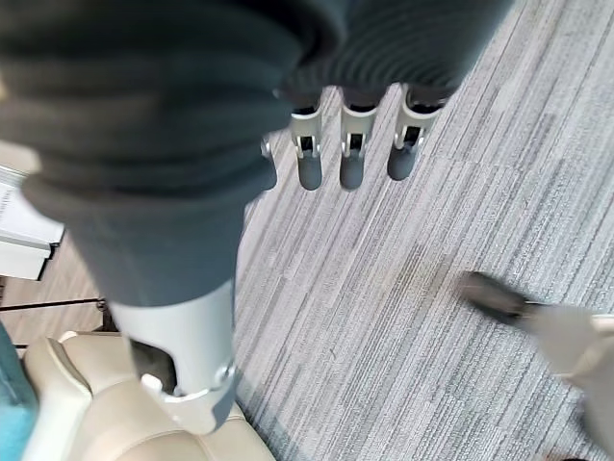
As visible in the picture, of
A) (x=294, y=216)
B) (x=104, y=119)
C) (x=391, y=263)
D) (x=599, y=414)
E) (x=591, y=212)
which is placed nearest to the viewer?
(x=104, y=119)

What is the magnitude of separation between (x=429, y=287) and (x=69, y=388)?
0.806 meters

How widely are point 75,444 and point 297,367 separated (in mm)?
495

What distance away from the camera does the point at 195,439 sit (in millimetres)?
628

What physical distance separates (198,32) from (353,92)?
0.082m

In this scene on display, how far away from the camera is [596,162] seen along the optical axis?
53.6cm

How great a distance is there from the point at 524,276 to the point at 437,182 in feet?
0.806

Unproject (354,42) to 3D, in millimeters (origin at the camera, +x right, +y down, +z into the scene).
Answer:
(10, -38, 65)

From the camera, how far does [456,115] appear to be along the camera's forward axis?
69.3 cm

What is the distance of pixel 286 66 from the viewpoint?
59 mm

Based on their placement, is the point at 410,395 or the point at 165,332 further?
the point at 410,395

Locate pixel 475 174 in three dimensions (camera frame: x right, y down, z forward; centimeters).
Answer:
(33.9, -11.1, 63.8)

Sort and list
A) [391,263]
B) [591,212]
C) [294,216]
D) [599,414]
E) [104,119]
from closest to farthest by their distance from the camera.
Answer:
[104,119], [599,414], [591,212], [391,263], [294,216]

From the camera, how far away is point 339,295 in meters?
0.739

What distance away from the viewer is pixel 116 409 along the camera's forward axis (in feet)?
2.028

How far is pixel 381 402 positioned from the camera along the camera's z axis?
2.051ft

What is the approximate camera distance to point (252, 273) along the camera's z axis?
36.77 inches

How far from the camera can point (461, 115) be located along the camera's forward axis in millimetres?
687

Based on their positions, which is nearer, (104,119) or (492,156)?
(104,119)

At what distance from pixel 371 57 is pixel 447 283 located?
2.035 ft

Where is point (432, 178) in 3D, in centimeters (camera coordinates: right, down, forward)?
(27.3, -11.2, 68.4)

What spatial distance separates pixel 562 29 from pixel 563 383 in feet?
2.125

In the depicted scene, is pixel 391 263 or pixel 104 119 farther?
pixel 391 263
